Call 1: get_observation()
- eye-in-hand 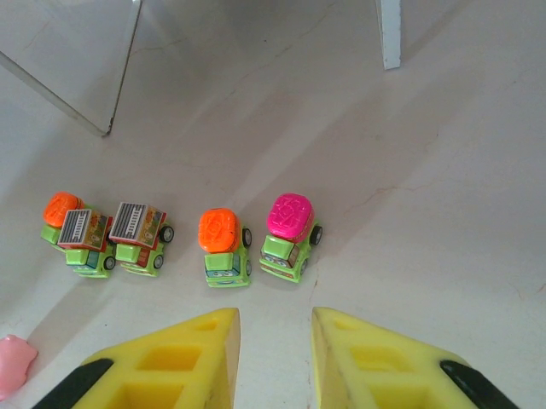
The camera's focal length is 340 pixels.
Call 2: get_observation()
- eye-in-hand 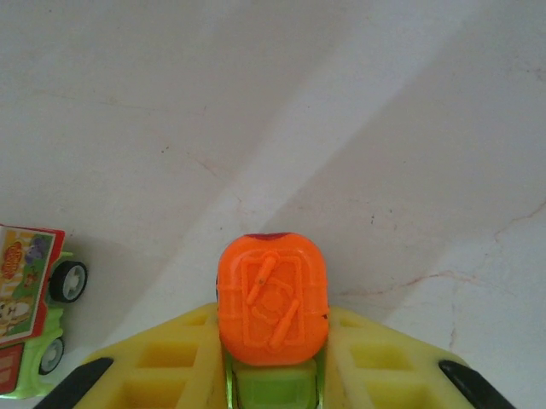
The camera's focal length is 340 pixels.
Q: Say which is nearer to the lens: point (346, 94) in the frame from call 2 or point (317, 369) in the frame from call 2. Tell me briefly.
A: Going with point (317, 369) in the frame from call 2.
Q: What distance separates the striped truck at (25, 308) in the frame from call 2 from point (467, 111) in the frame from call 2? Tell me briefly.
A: Close to 150 mm.
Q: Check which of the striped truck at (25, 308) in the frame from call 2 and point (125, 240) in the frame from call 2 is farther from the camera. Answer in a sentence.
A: Point (125, 240) in the frame from call 2 is deeper.
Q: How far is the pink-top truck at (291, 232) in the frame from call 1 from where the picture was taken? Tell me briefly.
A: Roughly 202 mm from the viewpoint.
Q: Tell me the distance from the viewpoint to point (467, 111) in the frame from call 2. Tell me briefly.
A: Close to 118 mm.
